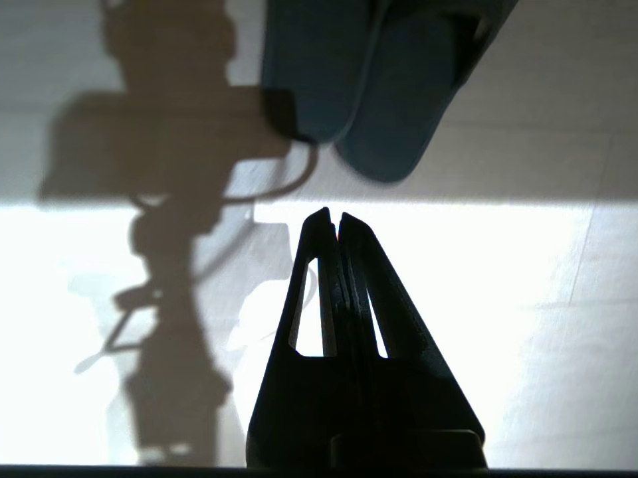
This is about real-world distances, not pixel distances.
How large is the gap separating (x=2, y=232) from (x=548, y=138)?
1.671ft

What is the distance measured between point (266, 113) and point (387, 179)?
4.68 inches

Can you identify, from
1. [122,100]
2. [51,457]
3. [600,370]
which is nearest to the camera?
[122,100]

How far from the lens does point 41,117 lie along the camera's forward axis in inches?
12.61

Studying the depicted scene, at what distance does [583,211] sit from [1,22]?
56.2 cm

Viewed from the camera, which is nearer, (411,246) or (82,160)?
(82,160)

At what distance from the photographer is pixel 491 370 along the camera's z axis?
512 millimetres

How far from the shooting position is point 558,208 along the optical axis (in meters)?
0.47

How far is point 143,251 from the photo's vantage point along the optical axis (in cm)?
37.0

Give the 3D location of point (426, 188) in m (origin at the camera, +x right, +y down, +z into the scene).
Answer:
(0.104, -0.050, 0.421)

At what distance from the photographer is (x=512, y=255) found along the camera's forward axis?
470 millimetres

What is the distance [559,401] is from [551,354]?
0.08 m

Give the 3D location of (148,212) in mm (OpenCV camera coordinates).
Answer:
(-147, -23, 361)

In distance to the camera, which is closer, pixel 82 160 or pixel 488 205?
pixel 82 160

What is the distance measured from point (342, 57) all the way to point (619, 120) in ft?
1.02

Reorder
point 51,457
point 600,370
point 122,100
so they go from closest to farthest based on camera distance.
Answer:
point 122,100, point 51,457, point 600,370

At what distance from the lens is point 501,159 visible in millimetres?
432

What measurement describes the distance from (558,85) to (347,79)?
22.3 centimetres

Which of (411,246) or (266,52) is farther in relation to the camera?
(411,246)

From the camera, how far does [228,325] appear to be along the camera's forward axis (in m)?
0.41

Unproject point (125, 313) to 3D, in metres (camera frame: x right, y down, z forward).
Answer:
(-0.176, 0.068, 0.382)

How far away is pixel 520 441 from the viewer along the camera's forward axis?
563 mm

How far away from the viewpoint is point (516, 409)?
542 mm
